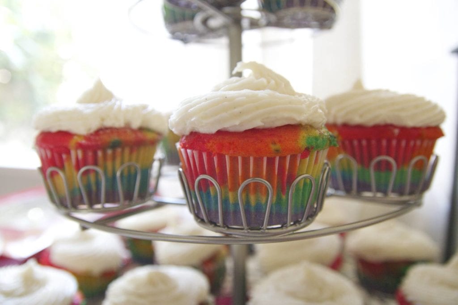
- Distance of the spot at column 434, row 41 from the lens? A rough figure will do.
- about 37cm
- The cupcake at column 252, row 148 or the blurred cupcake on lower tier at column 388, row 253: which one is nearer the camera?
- the cupcake
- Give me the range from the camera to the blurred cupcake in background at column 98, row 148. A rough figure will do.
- about 25cm
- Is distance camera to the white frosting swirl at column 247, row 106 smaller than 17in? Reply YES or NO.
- YES
